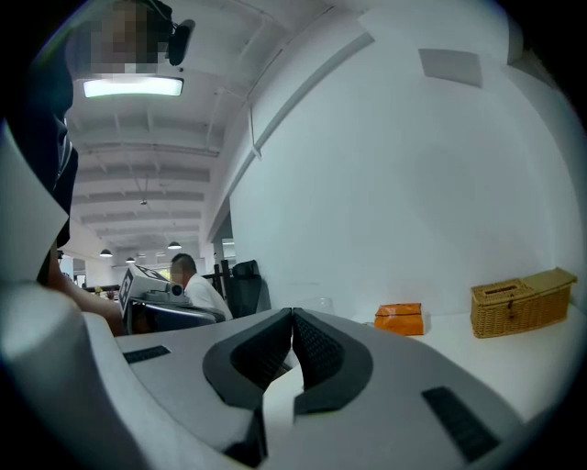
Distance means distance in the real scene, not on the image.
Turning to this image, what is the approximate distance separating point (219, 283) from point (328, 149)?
3.204m

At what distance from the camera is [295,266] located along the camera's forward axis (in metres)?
0.852

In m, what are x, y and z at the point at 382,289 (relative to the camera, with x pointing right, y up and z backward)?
(0.342, -0.211, -0.462)

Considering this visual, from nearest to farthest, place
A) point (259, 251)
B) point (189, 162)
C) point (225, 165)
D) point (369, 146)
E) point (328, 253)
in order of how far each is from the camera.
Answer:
point (369, 146), point (328, 253), point (259, 251), point (225, 165), point (189, 162)

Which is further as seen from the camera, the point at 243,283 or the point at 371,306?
the point at 243,283

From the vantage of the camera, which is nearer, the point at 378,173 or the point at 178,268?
the point at 378,173

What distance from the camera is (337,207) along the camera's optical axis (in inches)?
24.15

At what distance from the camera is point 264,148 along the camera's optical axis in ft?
3.625

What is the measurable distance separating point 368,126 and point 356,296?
0.739 metres

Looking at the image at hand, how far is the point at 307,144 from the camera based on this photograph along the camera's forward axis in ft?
2.390

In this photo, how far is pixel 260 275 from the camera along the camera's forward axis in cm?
122.9

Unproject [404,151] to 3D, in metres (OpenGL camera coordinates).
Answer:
(0.402, 0.301, -0.375)

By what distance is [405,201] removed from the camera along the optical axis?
398mm

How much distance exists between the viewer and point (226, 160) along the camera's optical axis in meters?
1.958

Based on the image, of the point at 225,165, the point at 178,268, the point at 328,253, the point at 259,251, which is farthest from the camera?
the point at 225,165

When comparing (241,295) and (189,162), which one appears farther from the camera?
(189,162)

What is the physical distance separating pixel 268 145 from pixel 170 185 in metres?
3.832

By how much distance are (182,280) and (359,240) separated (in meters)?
1.120

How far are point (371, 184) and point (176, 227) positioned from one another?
6.936 m

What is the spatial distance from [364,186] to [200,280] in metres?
1.073

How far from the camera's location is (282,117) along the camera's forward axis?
0.879 meters

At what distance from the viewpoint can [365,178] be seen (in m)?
0.505

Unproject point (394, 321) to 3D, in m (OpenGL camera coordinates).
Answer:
(0.307, -0.263, -0.324)
